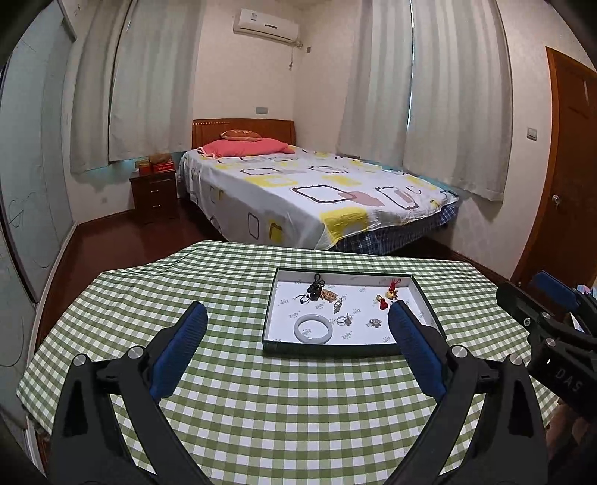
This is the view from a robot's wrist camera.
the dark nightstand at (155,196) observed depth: 1.83 m
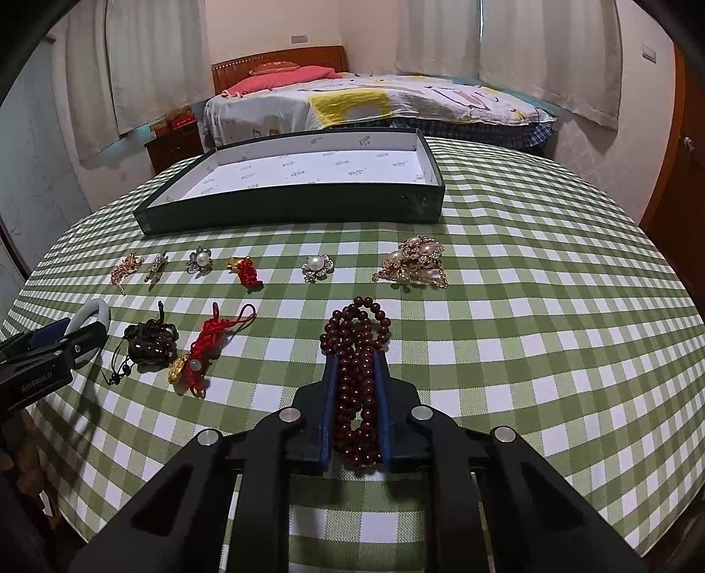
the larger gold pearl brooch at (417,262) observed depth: 0.17 m
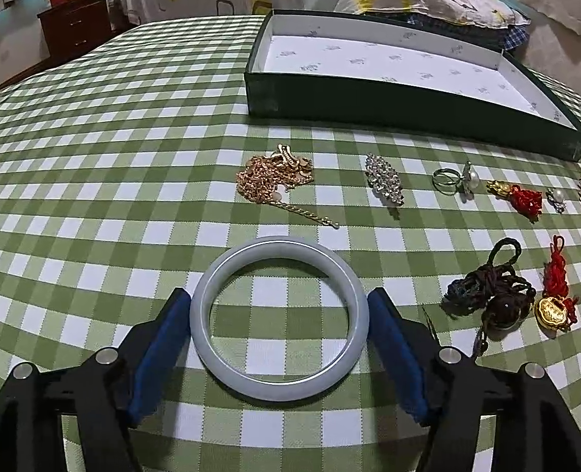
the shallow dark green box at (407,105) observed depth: 0.19 m
